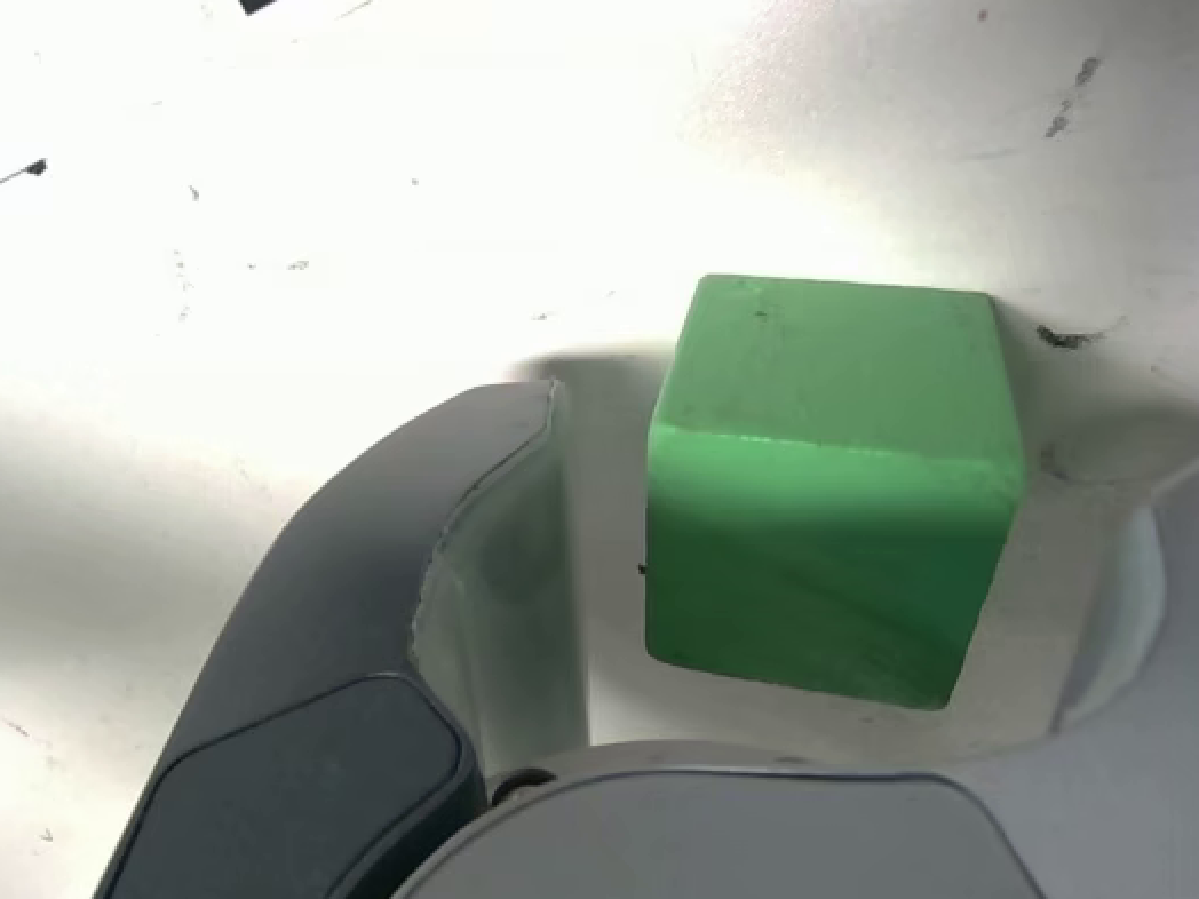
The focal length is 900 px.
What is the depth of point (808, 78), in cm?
11.1
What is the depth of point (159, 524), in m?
0.200
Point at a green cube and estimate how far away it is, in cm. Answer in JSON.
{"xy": [836, 449], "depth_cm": 9.4}
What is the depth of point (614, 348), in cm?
14.1
